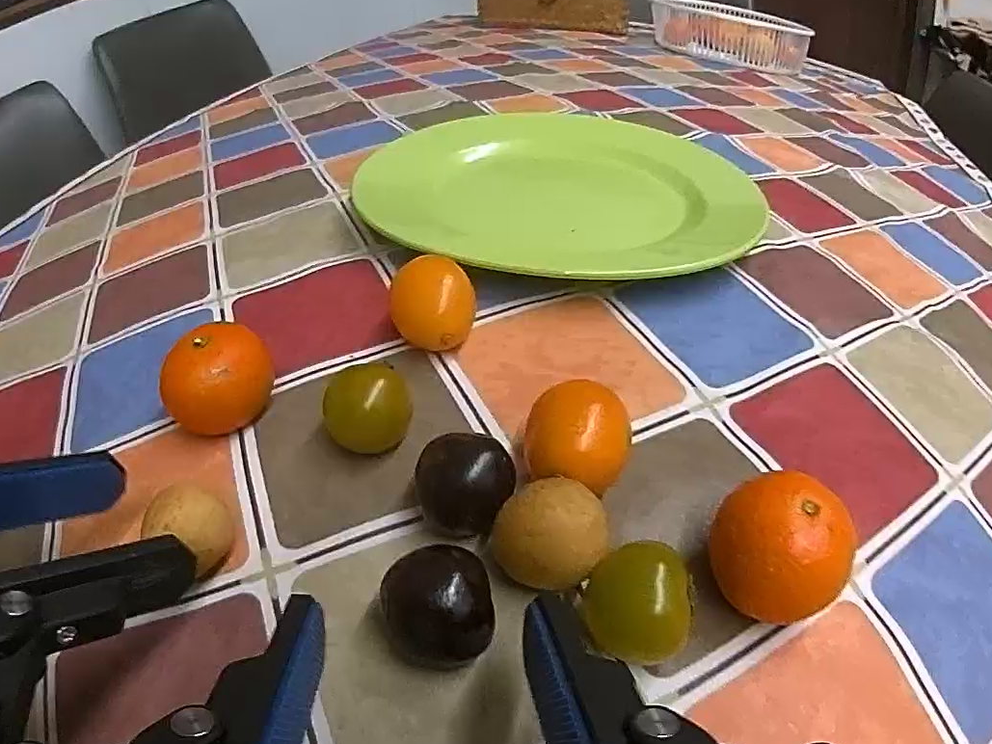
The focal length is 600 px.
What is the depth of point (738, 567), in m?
0.125
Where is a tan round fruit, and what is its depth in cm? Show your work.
Pixel: (550, 526)
Opposite edges: (509, 576), (592, 493)
Size in the image = sqrt((592 - 509)^2 + (576 - 493)^2) = 117 px
True size ≈ 2.8 cm
Depth = focal length * true size / size in the image = 600 * 2.8 / 117 = 14.4 cm
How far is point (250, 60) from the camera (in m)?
1.025
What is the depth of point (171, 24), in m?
0.878
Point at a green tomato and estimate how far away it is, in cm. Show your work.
Pixel: (368, 409)
Opposite edges: (355, 365), (377, 453)
Size in the image = sqrt((377 - 355)^2 + (453 - 365)^2) = 91 px
True size ≈ 2.7 cm
Depth = focal length * true size / size in the image = 600 * 2.7 / 91 = 17.8 cm
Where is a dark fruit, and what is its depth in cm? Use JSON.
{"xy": [439, 609], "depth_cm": 12.9}
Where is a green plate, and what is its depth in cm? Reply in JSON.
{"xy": [546, 196], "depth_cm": 29.5}
